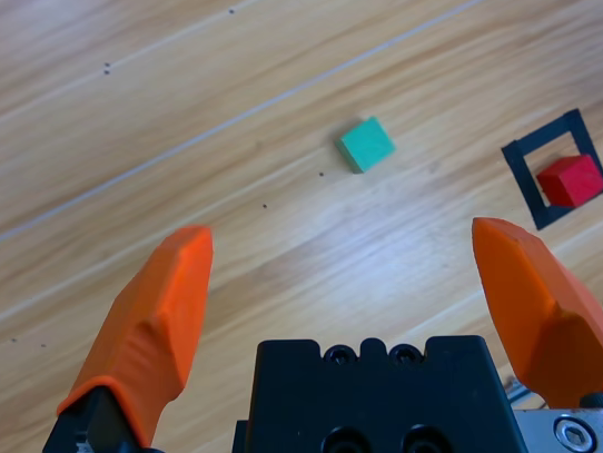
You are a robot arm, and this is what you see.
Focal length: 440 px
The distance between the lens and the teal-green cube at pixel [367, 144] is 41.4 centimetres.
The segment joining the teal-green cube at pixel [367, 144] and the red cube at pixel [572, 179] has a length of 21.6 centimetres.
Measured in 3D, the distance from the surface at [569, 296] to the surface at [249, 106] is 39.2 centimetres.
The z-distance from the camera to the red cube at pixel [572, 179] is 43.2 centimetres.
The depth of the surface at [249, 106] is 44.2 centimetres.
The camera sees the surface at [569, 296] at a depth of 9.2 centimetres.
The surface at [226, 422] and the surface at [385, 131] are 34.1 centimetres apart.
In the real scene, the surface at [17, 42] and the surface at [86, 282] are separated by 24.0 centimetres, point to point.
